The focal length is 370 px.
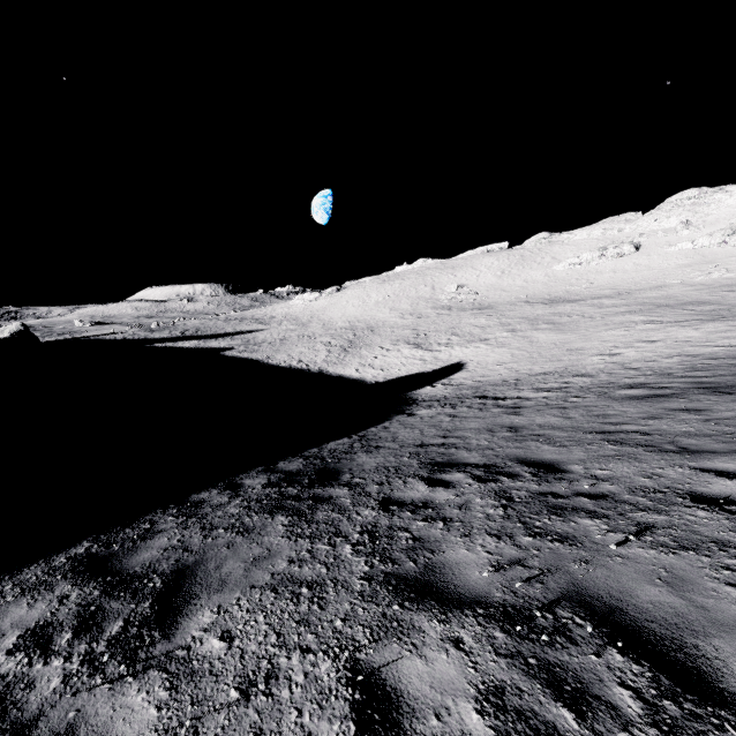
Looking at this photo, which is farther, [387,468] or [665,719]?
[387,468]

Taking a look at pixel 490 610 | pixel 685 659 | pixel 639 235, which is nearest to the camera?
pixel 685 659

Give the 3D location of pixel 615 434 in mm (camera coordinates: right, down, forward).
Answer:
(5525, 1487, 8253)

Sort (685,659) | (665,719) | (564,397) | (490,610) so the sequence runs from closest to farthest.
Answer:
1. (665,719)
2. (685,659)
3. (490,610)
4. (564,397)

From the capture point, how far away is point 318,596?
3.53 metres

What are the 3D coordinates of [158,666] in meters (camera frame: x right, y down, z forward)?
(-1.67, 2.38, 2.95)

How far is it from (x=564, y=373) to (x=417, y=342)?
22.9 m

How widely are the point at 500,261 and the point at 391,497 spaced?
77.5 m

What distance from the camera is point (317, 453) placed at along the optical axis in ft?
33.7

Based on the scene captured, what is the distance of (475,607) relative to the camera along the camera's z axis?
3169 millimetres

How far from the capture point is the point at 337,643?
295 centimetres

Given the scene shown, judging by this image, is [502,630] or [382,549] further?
[382,549]

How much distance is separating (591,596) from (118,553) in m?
5.58

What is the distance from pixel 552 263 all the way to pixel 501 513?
241 ft

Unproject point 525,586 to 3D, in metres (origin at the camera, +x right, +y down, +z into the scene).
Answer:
(1.43, 2.00, 3.37)

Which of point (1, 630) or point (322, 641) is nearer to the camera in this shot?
point (322, 641)

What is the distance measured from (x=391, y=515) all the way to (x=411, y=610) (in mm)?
2096

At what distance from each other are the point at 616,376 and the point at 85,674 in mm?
19658

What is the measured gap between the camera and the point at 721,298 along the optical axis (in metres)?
34.9

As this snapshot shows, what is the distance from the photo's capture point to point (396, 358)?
128ft

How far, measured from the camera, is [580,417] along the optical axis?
34.8 feet

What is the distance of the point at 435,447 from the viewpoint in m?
9.38

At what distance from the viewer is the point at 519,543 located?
410 cm
